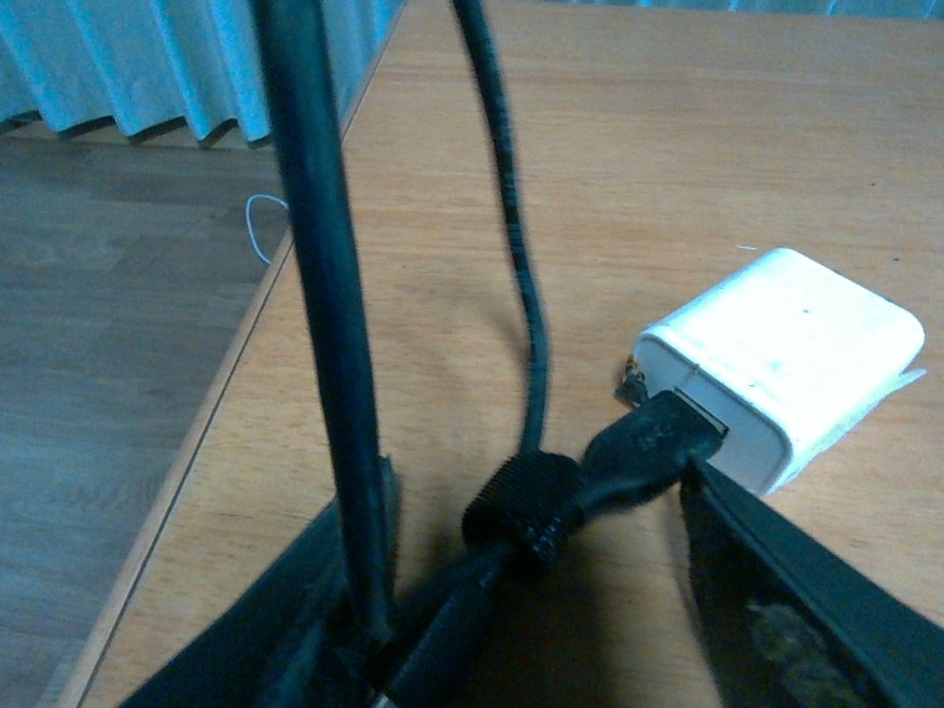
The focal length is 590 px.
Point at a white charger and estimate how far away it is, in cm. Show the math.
Location: (788, 350)
Opposite edges: (724, 281), (844, 433)
Size in the image = √((844 − 724)² + (433 − 281)²) = 194 px
Real size ≈ 3.8 cm
Distance = focal length × real size / size in the image = 590 × 3.8 / 194 = 11.6 cm
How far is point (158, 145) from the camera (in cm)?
125.5
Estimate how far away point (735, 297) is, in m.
0.121
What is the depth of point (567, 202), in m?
0.188
